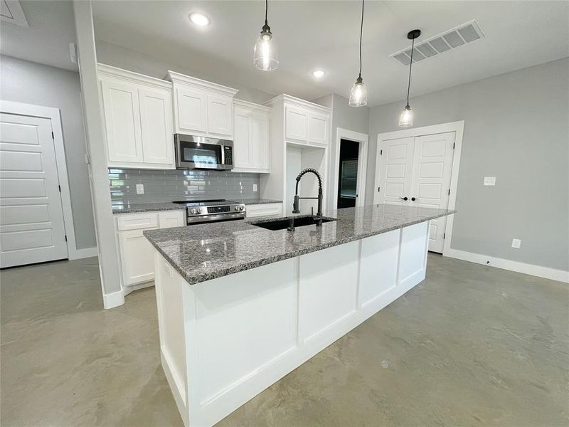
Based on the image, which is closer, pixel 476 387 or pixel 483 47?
pixel 476 387

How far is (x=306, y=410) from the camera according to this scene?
49.8 inches

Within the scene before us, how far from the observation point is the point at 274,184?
3.78 meters

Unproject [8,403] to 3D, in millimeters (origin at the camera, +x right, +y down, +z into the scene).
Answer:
(-1570, 1077, 1291)

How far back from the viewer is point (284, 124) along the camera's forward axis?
11.5 ft

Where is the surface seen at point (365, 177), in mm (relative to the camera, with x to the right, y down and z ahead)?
(1732, -770, 4875)

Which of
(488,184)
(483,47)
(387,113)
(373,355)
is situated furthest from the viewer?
(387,113)

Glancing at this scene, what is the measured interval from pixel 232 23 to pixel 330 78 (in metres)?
1.68

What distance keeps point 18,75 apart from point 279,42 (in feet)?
11.1

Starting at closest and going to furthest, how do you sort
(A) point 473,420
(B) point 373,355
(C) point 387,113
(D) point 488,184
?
(A) point 473,420 → (B) point 373,355 → (D) point 488,184 → (C) point 387,113

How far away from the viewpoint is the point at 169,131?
2.80 metres

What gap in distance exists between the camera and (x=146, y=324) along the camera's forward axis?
1990 millimetres

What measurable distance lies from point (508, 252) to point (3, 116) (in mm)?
7118

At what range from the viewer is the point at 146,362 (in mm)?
1584

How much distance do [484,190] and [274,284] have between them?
3.84 m

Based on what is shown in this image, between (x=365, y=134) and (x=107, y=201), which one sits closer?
(x=107, y=201)

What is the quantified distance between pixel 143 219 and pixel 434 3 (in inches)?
134

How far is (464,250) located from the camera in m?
3.71

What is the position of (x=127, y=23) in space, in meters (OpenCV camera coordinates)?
(-1.56, -1.89, 2.27)

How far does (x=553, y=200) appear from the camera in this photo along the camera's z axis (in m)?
2.92

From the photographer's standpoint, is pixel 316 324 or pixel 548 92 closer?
pixel 316 324

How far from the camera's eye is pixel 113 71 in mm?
2383

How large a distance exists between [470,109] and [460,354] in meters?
3.58
